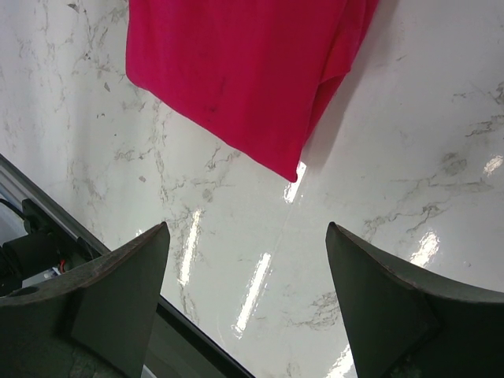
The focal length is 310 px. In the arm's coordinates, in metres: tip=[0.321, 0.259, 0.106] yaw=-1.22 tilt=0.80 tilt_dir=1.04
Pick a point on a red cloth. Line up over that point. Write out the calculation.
Red cloth: at (250, 68)
Going straight down, the gripper lands at: (317, 187)
Offset right in the picture ~ -0.028 m
Offset up in the picture ~ 0.080 m
Picture right, in the arm's axes = (cos(yaw), sin(yaw)) = (cos(-1.22), sin(-1.22)) = (0.344, -0.939)
Picture up, in the arm's axes = (-sin(yaw), cos(yaw)) = (0.939, 0.344)
Move = offset right * picture right + offset up * picture up = -0.028 * (0.344, -0.939) + 0.080 * (0.939, 0.344) = (0.065, 0.054) m
Target = tip + move = (0.321, 0.259) + (0.065, 0.054) = (0.386, 0.313) m
Distance to move = sqrt(0.065**2 + 0.054**2) = 0.085 m
Lined up to begin with (within 0.02 m)? 0.085 >= 0.02, so no
